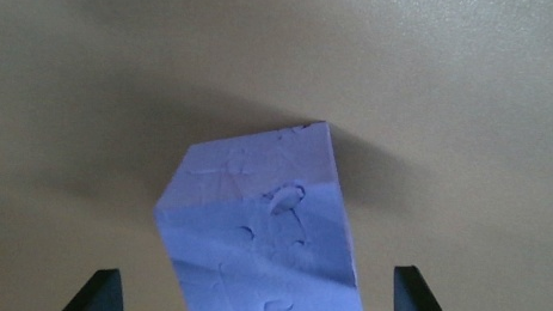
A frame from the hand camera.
The distance from the camera to the cube at column 263, row 247 is fifteen centimetres.
To point right at the cube at column 263, row 247, the image-frame shift for the gripper is up.
